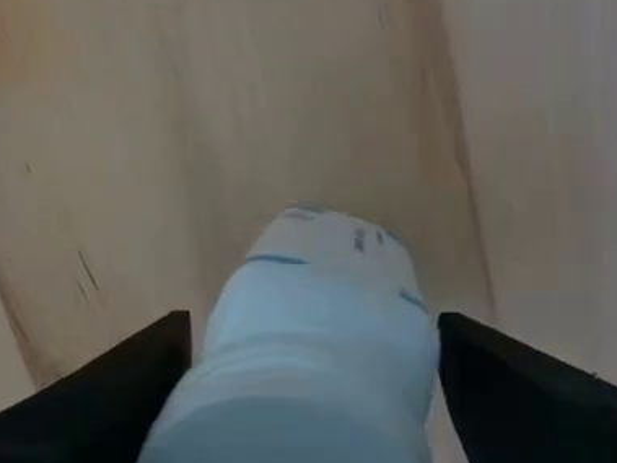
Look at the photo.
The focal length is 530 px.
- I'm trying to figure out if the white round plastic pill bottle located at 305,361 or point 334,157 is closer to the camera. Which?
- the white round plastic pill bottle located at 305,361
- Of point 450,452 and point 487,346, which lies nearer to the camera?
- point 487,346
- What's the camera depth reading for point 0,333? Round it.
- ~16 cm
- Need the farther of point 402,437 and point 551,7 from the camera.
- point 551,7
- Next, the distance between the white round plastic pill bottle located at 305,361 and point 551,7. Round it.
- ~11 cm
